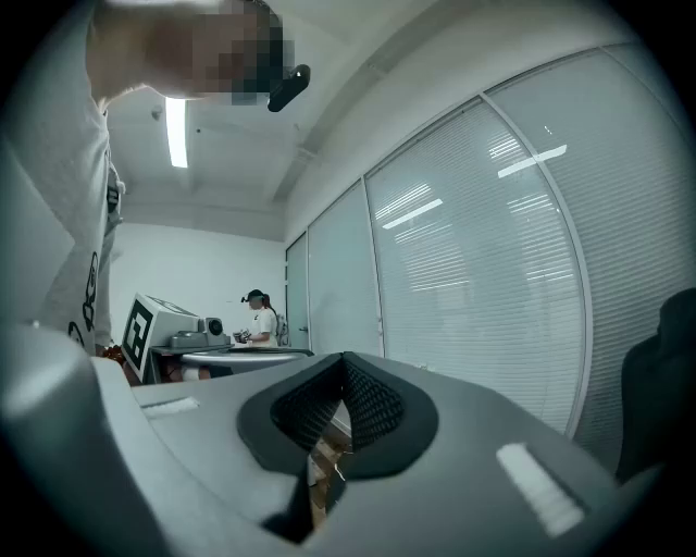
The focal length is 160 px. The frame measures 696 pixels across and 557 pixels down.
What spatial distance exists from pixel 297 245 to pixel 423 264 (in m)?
2.404

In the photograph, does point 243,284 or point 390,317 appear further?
point 243,284

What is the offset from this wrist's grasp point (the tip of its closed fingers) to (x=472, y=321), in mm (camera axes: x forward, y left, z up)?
(662, -707, -209)

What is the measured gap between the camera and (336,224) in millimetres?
1940

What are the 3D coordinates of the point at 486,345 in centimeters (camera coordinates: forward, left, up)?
(68.8, -75.4, -38.3)

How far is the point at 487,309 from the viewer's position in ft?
2.319

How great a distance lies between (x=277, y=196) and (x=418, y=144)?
328.0cm

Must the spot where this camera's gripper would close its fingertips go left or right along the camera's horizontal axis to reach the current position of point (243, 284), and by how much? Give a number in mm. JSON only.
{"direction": "left", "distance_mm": 1987}

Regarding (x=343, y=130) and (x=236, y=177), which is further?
(x=236, y=177)

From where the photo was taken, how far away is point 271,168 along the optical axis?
8.819 ft

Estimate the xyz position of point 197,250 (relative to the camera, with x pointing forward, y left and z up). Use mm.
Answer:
(2425, 2794, 444)

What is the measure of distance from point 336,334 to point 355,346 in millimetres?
325

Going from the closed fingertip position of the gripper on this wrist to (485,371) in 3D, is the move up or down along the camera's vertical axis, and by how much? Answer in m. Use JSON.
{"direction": "down", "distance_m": 0.486}

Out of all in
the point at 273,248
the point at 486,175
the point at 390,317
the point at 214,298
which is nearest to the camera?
the point at 486,175

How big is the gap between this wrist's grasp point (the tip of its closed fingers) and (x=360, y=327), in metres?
1.501

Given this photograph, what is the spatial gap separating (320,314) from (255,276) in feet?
5.795

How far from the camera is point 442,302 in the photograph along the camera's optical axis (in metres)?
0.934

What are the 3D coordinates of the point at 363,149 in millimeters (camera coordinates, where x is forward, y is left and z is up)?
(1580, -188, 1403)

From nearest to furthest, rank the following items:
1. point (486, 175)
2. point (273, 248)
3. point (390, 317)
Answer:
point (486, 175)
point (390, 317)
point (273, 248)

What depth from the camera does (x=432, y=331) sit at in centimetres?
97.0

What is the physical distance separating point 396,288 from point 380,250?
361 millimetres

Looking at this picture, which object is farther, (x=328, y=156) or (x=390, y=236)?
(x=328, y=156)

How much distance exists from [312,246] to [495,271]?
218.0 centimetres

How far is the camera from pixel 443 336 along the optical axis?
35.62 inches

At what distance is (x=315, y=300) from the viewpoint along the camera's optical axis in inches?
87.92

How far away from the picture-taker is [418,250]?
1.095m

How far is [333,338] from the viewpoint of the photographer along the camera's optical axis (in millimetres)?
1866
